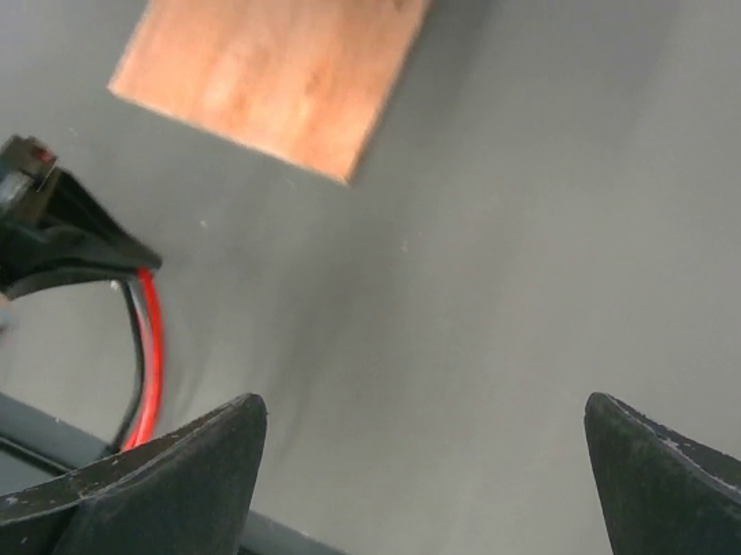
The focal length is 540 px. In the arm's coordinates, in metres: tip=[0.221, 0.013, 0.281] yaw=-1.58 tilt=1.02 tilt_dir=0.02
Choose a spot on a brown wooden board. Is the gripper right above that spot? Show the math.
Brown wooden board: pixel (291, 78)
Spot straight below the gripper: (442, 410)
Error right in the picture: about -0.127 m
Error up in the picture: about 0.271 m
Picture right, in the arm's axes = (cos(yaw), sin(yaw)) = (cos(-1.58), sin(-1.58)) = (-0.009, -1.000)
Picture up, in the arm's axes = (-sin(yaw), cos(yaw)) = (1.000, -0.009)
Move = error right * picture right + error up * picture up = -0.127 * (-0.009, -1.000) + 0.271 * (1.000, -0.009) = (0.272, 0.125) m
Goal = tip + move = (0.221, 0.013) + (0.272, 0.125) = (0.493, 0.138) m
Length of the move = sqrt(0.272^2 + 0.125^2) = 0.299 m
Lined up (within 0.02 m)? 0.299 >= 0.02, so no
